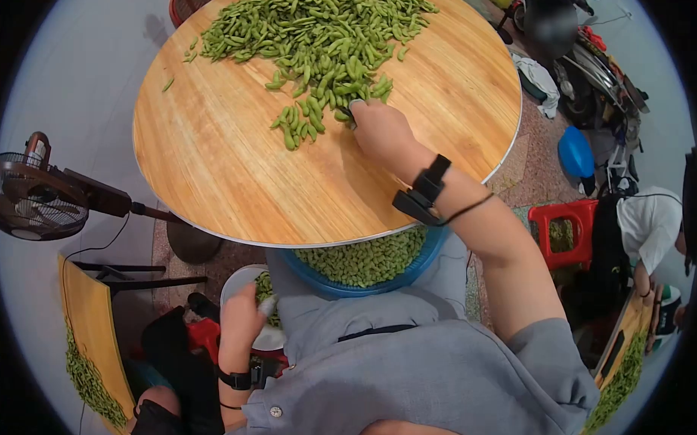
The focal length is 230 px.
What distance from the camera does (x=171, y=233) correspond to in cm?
110.0

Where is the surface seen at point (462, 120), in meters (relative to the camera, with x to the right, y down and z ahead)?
(0.225, -0.187, 0.386)

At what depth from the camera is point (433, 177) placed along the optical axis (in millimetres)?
269

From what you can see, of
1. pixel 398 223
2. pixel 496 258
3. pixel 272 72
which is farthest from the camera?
pixel 272 72

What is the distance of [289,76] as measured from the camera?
396 millimetres

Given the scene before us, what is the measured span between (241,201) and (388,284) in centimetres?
35.1

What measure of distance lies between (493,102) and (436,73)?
0.15 meters

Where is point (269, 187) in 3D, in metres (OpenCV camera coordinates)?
(-0.128, -0.048, 0.361)

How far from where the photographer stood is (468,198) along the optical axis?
253 mm

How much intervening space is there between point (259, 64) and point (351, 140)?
294 millimetres

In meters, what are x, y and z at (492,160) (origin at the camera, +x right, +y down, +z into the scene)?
(0.278, -0.106, 0.373)

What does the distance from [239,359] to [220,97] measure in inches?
19.55

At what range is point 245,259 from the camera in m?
1.08

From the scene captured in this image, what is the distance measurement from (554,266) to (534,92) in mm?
1336

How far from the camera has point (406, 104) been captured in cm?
38.8

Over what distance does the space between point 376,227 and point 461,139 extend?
0.23 metres

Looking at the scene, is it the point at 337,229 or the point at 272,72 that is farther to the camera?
the point at 272,72

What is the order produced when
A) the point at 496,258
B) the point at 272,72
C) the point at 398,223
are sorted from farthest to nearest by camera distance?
1. the point at 272,72
2. the point at 398,223
3. the point at 496,258

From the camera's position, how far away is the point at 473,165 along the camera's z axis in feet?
1.21

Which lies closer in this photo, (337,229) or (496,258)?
(496,258)

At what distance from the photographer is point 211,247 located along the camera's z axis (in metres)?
1.10

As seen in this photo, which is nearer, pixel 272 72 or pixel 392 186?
pixel 392 186

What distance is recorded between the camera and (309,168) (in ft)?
1.20
